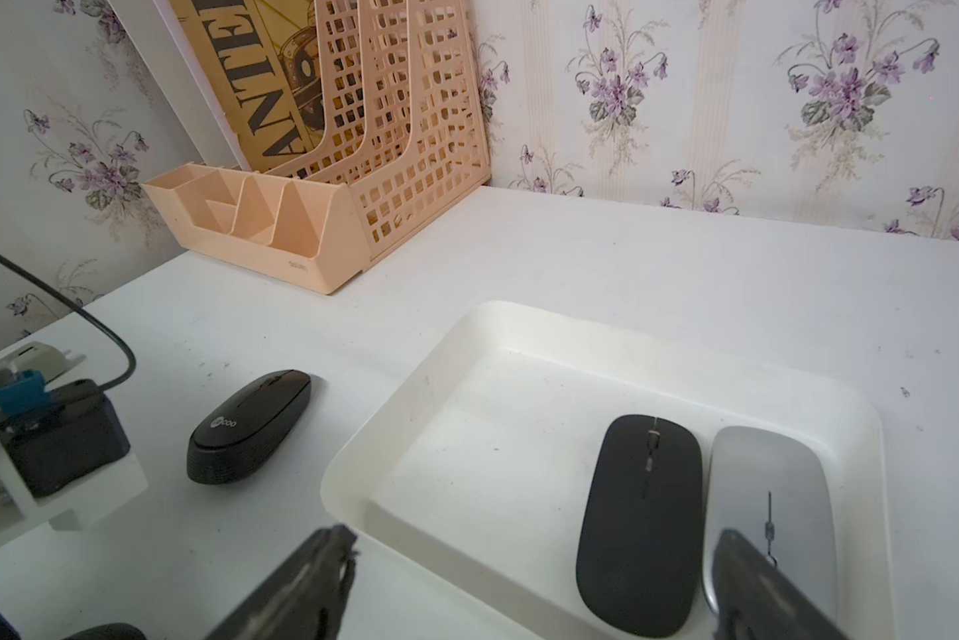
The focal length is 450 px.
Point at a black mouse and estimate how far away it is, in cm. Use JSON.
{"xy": [638, 564], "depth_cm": 21.9}
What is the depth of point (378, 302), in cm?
46.3
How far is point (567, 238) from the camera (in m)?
0.52
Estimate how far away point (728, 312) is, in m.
0.38
